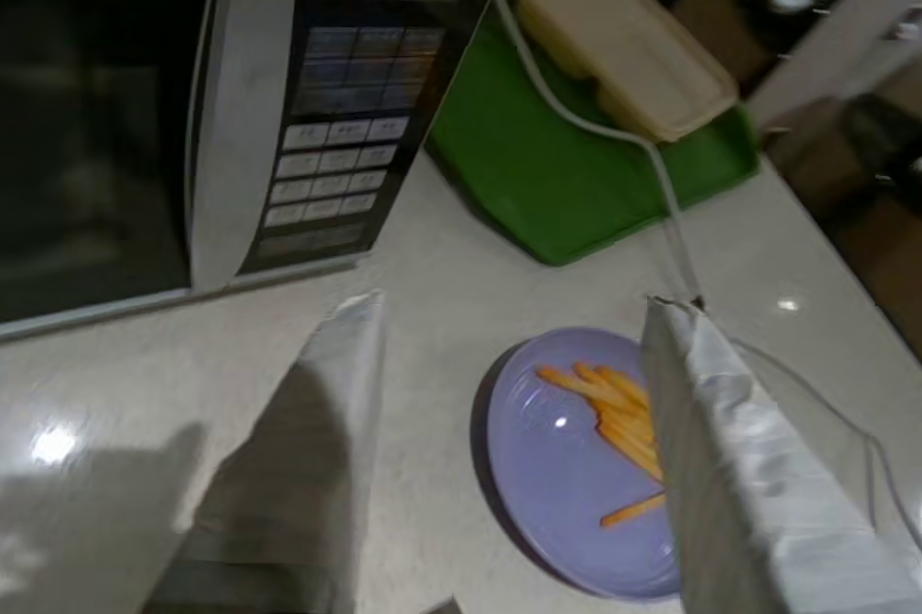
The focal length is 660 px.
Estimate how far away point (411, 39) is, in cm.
29.8
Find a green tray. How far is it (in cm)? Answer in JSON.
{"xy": [558, 182], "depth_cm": 58.9}
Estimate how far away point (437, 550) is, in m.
0.396
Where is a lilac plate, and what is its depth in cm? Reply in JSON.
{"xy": [567, 480], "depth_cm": 45.4}
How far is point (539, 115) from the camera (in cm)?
62.1
